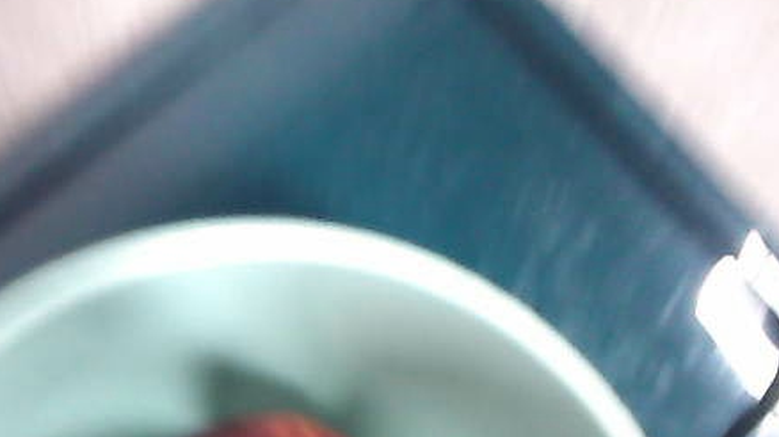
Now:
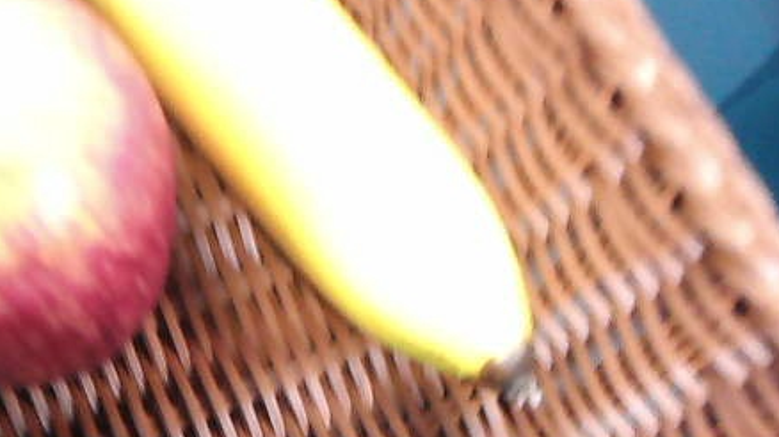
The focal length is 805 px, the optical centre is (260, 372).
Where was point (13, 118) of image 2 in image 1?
out of view
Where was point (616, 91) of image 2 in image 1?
out of view
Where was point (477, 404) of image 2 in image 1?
out of view
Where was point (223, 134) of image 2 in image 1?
out of view
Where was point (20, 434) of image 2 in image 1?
out of view
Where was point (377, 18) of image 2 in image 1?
out of view
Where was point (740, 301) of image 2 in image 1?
out of view
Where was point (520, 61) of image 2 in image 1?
out of view
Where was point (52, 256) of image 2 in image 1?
out of view
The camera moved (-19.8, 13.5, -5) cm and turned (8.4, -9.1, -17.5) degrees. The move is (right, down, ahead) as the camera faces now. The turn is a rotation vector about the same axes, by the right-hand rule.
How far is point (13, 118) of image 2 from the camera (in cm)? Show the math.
In image 1: out of view, so can't triangulate
Depth by eye ~ 11.5 cm
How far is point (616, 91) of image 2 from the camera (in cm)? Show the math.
In image 1: out of view, so can't triangulate
Depth by eye ~ 14.0 cm
